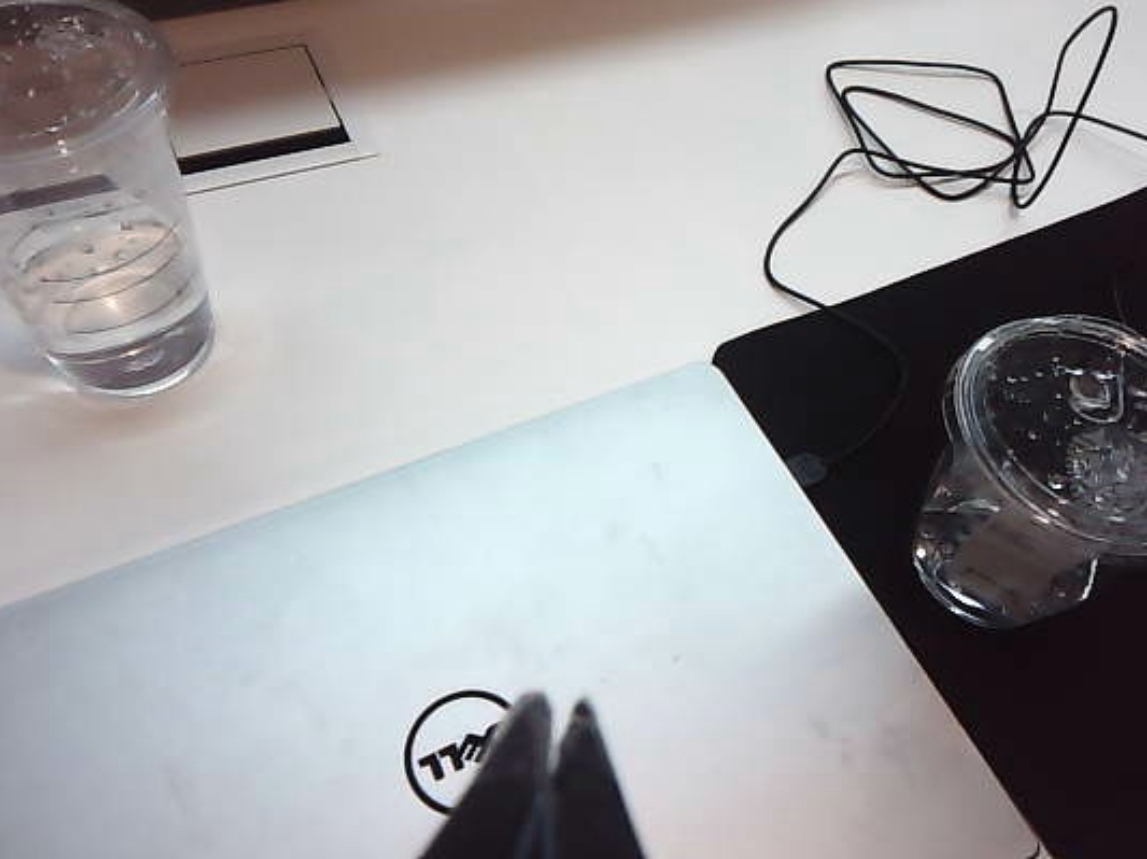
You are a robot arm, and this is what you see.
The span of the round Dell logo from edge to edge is 2.6 cm.
